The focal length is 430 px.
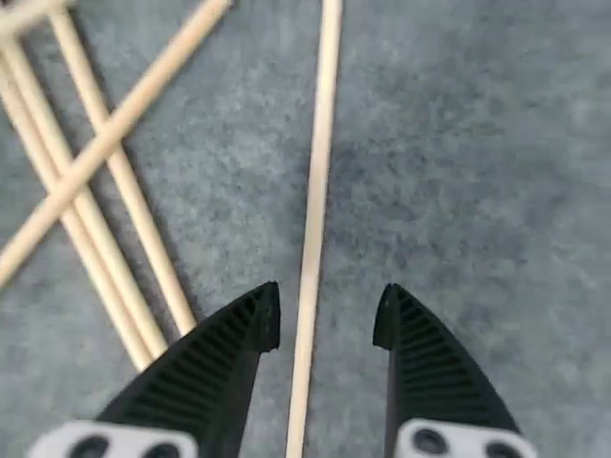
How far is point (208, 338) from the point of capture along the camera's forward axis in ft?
0.34

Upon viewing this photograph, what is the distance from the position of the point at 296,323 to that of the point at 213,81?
0.09 meters

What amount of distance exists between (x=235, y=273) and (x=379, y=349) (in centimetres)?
6.0

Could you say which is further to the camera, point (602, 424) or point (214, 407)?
point (602, 424)

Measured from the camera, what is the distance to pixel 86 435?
0.237ft

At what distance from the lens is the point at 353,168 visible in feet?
0.49

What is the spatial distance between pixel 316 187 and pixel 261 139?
0.083ft

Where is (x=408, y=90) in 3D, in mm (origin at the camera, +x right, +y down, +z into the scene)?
(35, -44, 143)

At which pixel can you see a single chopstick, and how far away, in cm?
(315, 211), 15.2 cm

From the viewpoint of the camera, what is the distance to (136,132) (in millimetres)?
149

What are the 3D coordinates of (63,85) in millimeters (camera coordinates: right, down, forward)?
(-80, -47, 146)

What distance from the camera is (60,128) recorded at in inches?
5.86

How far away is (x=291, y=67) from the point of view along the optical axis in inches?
5.75

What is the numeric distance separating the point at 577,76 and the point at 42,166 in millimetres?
181

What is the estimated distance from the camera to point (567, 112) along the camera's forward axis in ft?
0.47

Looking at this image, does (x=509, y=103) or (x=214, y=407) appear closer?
(x=214, y=407)

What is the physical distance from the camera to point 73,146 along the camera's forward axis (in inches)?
5.89

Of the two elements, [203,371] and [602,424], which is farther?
[602,424]
